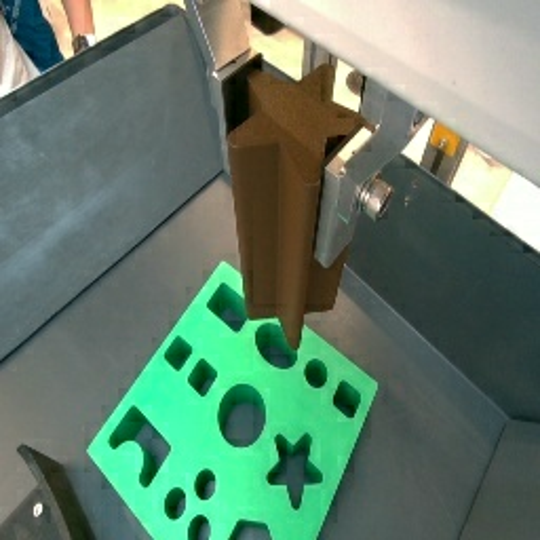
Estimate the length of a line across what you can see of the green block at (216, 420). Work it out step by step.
Actual size ≈ 23.1 cm
Edge pixels: (146, 369), (331, 502)
Size in the image = √((331 − 146)² + (502 − 369)²) = 228 px
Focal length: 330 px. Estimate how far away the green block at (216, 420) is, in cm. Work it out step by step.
Depth = focal length × actual size / size in the image = 330 × 23.1 / 228 = 33.4 cm
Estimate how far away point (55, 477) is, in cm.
35.3
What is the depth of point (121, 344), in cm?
45.6
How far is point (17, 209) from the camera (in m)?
0.45
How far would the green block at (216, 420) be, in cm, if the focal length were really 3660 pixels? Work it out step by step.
Depth = focal length × actual size / size in the image = 3660 × 23.1 / 228 = 370.8 cm
